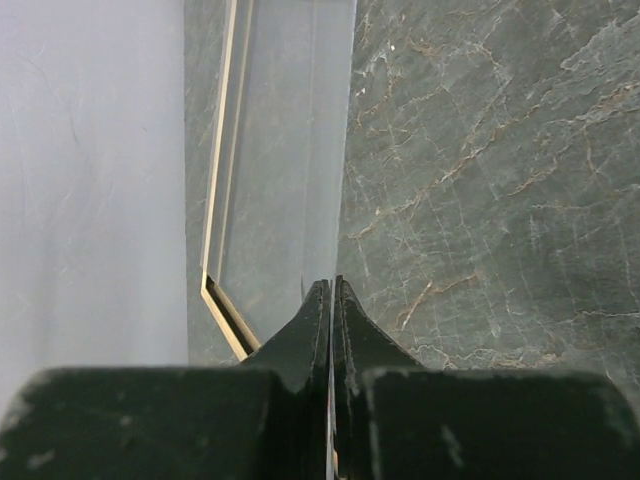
Is the point at 164,138 nearer to the point the photo was taken from than the point at 477,367?
No.
depth from camera for the point at 559,69
152 millimetres, roughly.
Is the point at 450,135 further away from the camera than the point at 254,242?
No.
The point at 568,244 and the point at 255,151: how much farther off is the second one?
I'd say 261 millimetres.
Q: distance between the point at 568,244 and the point at 559,69?
Close to 63 millimetres.
Could you tell me how far apart the point at 254,242 and the point at 255,151 really are?
About 85 millimetres, straight-line.
